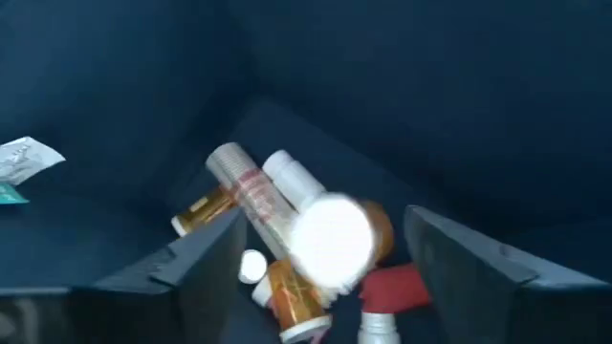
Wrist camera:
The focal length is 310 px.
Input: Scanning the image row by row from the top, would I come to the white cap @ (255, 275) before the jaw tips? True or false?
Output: false
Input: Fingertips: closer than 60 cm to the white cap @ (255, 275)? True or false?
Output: true
